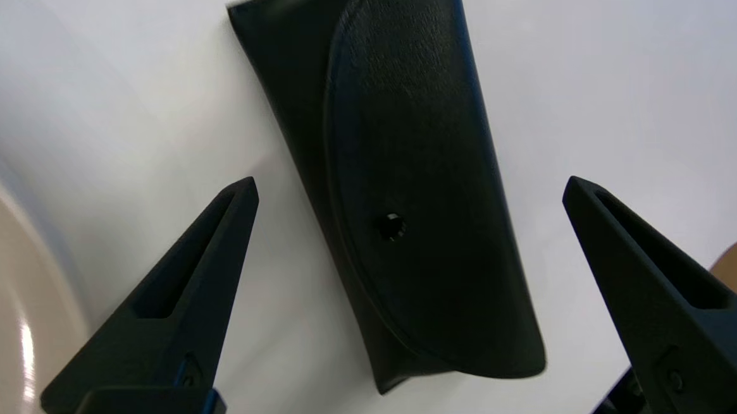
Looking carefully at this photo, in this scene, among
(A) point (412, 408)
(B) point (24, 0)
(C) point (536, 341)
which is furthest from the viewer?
(A) point (412, 408)

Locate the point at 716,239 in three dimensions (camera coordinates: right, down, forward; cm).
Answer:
(22.4, 2.1, 25.1)

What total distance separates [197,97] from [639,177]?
0.223 m

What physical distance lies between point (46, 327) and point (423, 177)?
128 mm

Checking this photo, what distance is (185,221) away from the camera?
0.482 ft

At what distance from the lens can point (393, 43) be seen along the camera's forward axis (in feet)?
0.388

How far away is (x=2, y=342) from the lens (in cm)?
13.0

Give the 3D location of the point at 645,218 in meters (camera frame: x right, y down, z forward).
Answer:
(0.159, 0.007, 0.225)

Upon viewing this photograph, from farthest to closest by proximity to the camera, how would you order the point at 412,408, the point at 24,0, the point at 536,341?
the point at 412,408 > the point at 536,341 > the point at 24,0

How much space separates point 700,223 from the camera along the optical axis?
243 mm

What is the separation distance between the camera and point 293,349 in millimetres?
169

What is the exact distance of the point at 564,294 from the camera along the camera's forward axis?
0.214 m

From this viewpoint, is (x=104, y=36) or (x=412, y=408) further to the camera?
(x=412, y=408)

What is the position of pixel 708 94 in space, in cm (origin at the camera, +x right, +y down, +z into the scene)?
(19.6, -6.5, 22.5)

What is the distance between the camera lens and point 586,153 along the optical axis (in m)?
0.202

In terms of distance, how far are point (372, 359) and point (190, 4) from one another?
0.145 metres

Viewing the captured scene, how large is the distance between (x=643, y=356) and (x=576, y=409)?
0.186 metres

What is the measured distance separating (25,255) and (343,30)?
116mm

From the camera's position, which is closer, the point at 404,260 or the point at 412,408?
the point at 404,260

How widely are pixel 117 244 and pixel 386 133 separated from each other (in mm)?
99

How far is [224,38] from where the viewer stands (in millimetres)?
141

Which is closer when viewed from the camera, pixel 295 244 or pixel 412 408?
pixel 295 244

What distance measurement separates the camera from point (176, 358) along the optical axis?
0.235 ft
